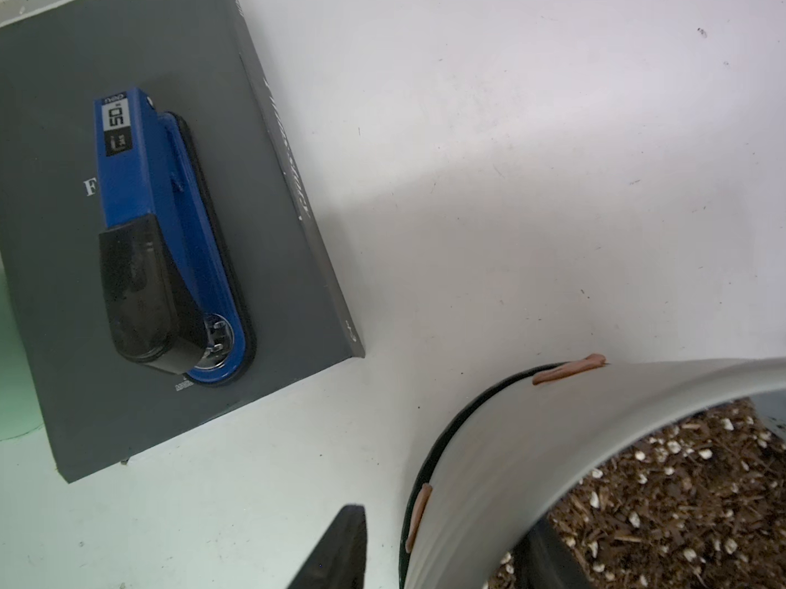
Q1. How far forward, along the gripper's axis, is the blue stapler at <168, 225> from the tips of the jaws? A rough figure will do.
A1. About 5 inches along the axis.

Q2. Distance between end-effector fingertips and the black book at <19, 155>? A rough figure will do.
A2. 13 inches from the fingertips.

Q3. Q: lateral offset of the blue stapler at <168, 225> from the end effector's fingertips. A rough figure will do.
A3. That's 5 inches left.

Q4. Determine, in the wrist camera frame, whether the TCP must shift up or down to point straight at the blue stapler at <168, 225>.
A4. Direction: up.

